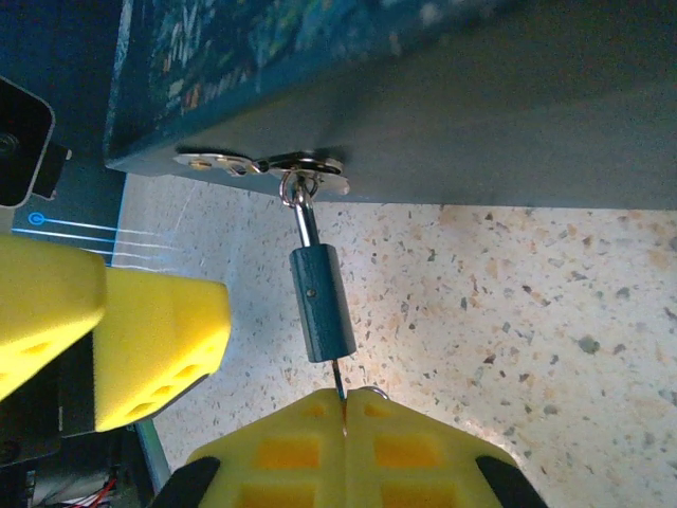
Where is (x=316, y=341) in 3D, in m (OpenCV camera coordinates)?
(-0.005, 0.017, 0.086)

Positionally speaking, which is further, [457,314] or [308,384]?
[308,384]

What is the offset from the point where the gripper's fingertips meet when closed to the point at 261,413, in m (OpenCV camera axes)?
(-0.037, 0.035, 0.093)

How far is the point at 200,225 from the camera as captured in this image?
0.279 metres

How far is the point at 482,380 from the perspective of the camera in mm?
101

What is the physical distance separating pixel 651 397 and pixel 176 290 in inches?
4.88

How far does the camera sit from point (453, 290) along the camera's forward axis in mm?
111

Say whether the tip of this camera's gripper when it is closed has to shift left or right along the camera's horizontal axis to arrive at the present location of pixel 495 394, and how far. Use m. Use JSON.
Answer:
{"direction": "right", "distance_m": 0.035}

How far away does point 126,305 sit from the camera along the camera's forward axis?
13.7cm

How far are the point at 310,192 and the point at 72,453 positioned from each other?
0.360m

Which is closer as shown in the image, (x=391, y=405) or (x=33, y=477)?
(x=391, y=405)

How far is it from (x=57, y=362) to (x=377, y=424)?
12.4 cm

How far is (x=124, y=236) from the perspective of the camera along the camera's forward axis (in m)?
0.509

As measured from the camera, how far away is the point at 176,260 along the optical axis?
318 mm

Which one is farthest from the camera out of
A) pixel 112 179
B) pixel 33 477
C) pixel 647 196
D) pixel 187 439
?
pixel 112 179

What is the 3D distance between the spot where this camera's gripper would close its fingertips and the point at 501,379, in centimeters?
3.7

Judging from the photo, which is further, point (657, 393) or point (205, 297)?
point (205, 297)

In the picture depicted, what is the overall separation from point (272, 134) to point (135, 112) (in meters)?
0.056

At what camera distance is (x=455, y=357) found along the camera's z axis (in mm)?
108

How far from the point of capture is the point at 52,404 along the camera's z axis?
14.0 centimetres

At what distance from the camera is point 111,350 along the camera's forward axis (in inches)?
5.36

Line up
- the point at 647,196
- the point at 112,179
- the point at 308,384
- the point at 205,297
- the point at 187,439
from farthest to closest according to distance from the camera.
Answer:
the point at 112,179 > the point at 187,439 > the point at 308,384 > the point at 205,297 > the point at 647,196

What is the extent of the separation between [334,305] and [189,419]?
0.214 m

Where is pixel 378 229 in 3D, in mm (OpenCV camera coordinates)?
(13, -10, 137)

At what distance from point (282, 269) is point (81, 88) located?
535 mm

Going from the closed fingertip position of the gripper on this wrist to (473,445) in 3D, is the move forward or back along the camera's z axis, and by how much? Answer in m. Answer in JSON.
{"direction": "back", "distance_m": 0.026}

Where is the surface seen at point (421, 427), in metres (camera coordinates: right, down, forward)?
(0.014, 0.030, 0.073)
